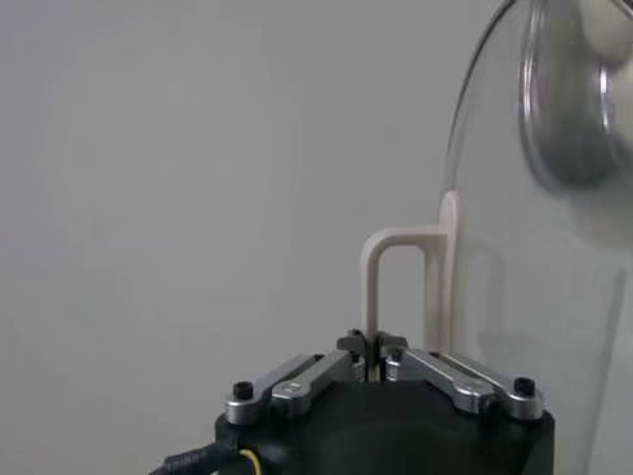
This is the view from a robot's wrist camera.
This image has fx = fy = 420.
Operator: The spot at pixel (204,107): less than 1000mm from camera? True or false?
Robot: True
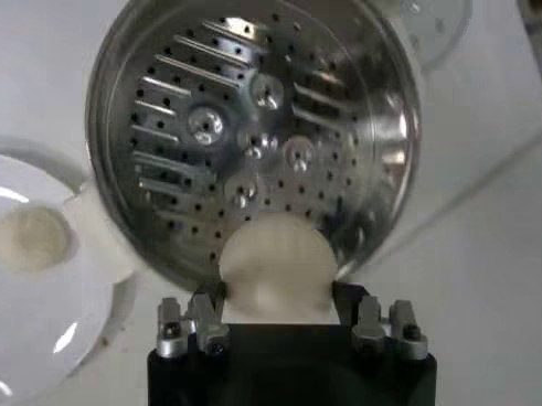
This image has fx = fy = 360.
Operator: The spot at pixel (488,162): less than 300mm from camera? True or false?
Robot: False
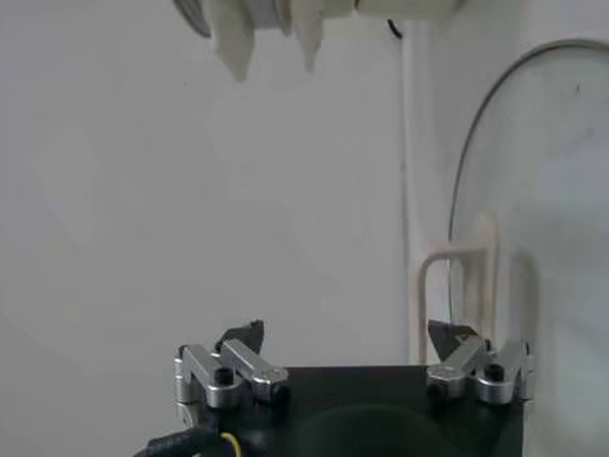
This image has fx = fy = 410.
Operator: The spot at pixel (458,56): less than 200mm from camera? True or false?
Robot: False
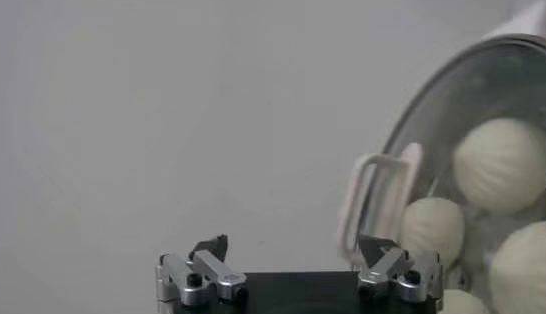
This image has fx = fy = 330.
Operator: The spot at pixel (155,49): less than 1000mm from camera? True or false?
Robot: True
